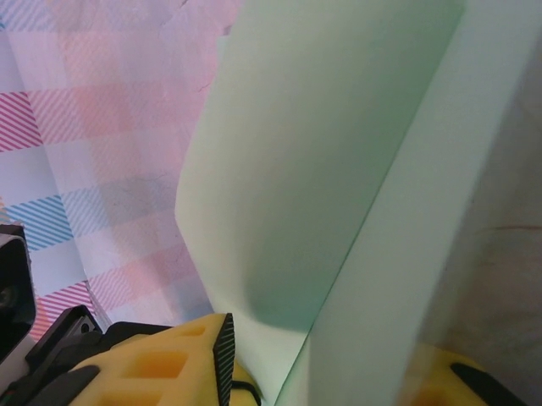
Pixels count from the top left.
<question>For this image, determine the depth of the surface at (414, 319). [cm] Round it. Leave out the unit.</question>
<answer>7</answer>
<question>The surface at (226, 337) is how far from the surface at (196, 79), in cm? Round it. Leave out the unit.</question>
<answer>9</answer>
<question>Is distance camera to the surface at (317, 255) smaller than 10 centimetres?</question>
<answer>yes</answer>
